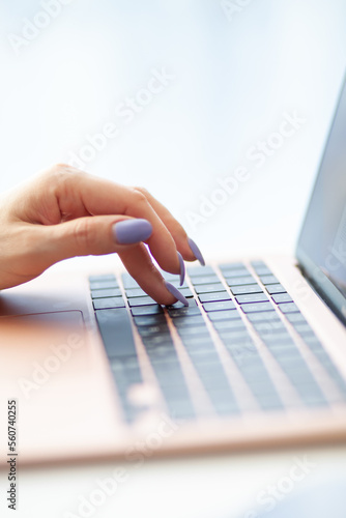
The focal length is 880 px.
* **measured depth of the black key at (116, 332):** 50.7cm
